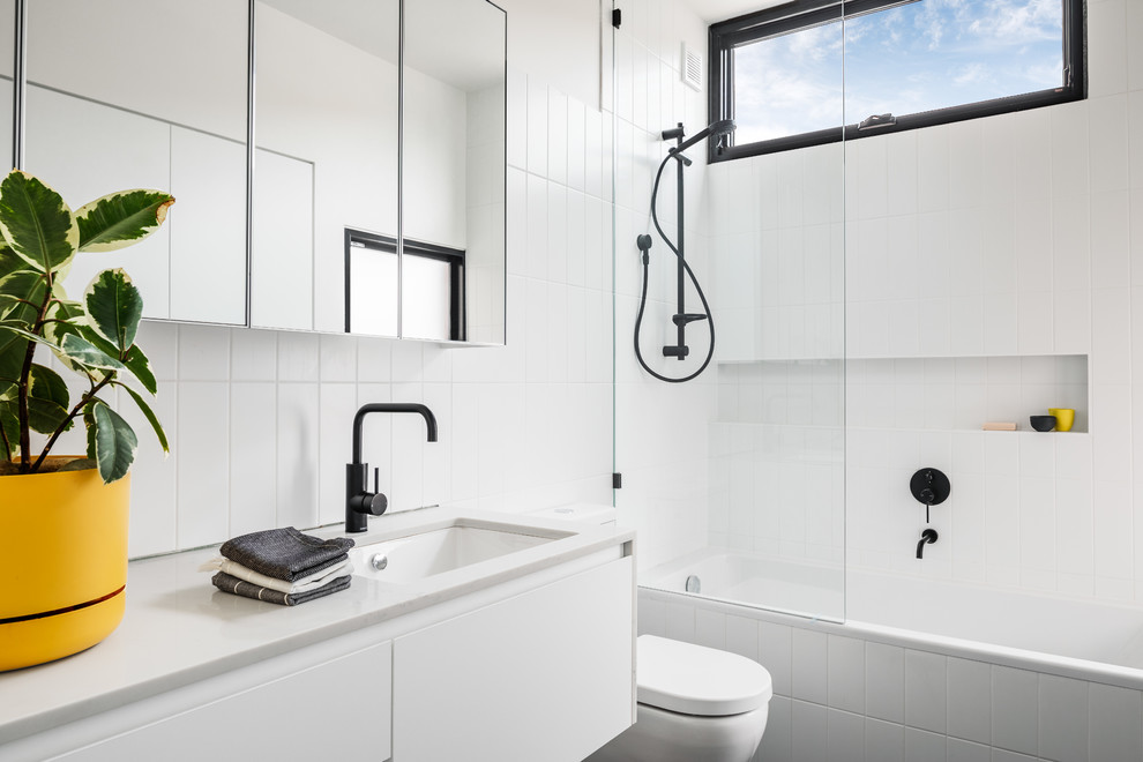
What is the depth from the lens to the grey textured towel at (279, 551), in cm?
101.3
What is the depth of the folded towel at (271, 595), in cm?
98.9
